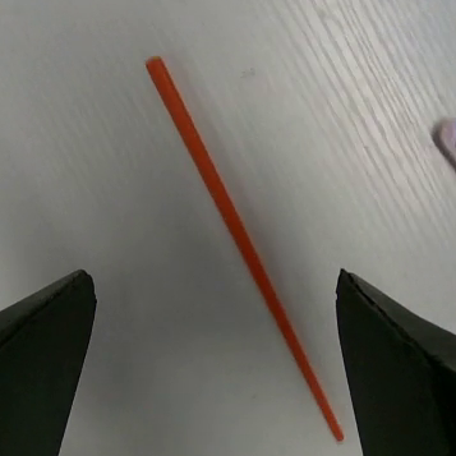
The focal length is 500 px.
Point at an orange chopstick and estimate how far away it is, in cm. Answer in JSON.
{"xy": [156, 69], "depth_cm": 20.6}
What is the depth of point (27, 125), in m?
0.216
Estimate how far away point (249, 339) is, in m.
0.227
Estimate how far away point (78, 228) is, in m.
0.223
